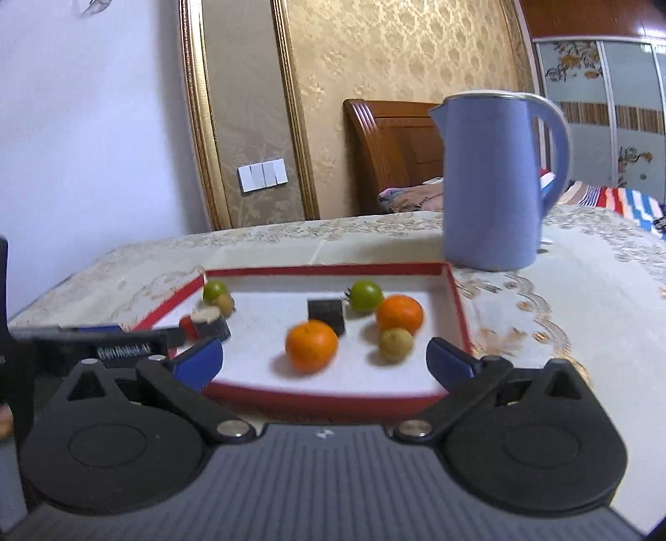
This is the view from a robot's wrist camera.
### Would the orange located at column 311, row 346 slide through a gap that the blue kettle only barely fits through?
Yes.

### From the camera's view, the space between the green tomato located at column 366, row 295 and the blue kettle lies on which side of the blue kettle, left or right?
Left.

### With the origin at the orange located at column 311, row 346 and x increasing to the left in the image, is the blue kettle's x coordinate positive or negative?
Negative.

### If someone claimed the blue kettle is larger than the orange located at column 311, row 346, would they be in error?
No.

